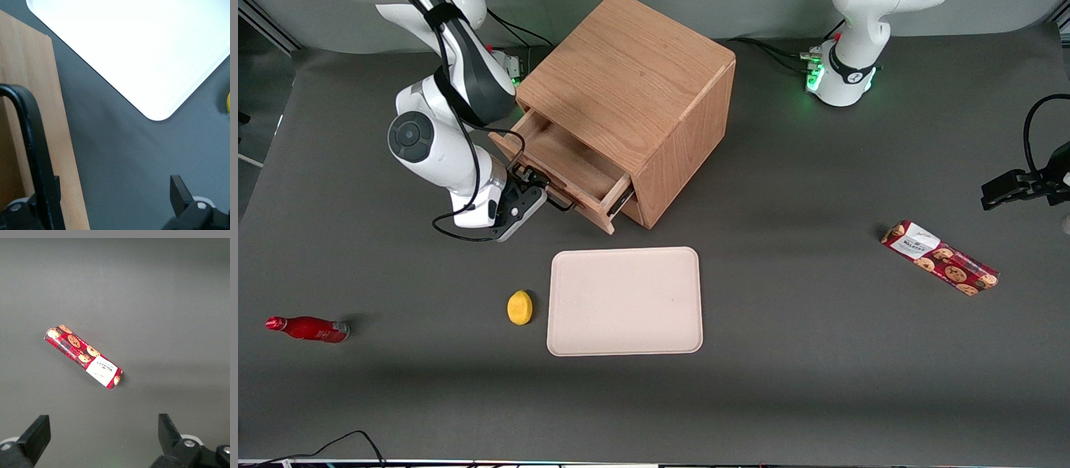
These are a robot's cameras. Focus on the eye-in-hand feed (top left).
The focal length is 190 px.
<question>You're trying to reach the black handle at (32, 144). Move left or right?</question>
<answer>Left!</answer>
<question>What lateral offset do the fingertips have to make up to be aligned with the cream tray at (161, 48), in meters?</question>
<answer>For the cream tray at (161, 48): 0.076 m to the right.</answer>
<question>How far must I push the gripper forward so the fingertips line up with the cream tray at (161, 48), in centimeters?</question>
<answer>Approximately 21.0 cm.</answer>
